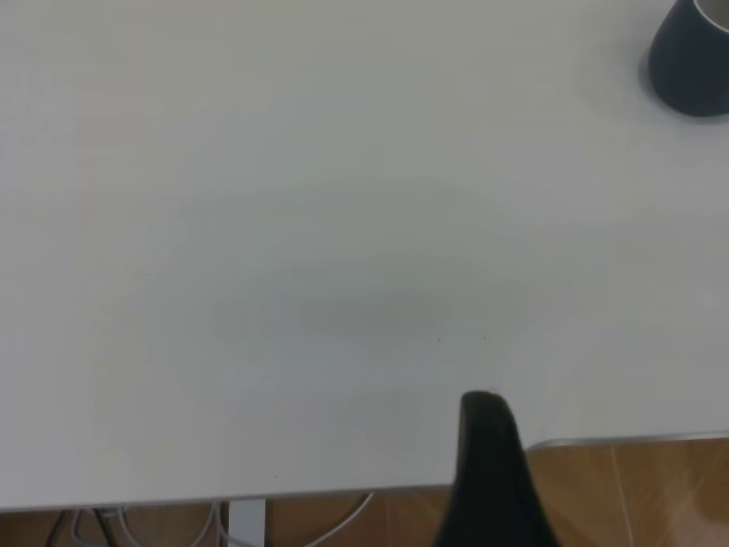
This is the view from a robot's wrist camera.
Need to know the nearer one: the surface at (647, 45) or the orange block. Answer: I can't tell, because I don't see any orange block.
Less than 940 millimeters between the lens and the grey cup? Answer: Yes
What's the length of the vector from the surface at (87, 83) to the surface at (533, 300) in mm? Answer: Close to 401 millimeters.
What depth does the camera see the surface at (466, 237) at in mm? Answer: Roughly 517 millimeters from the viewpoint.
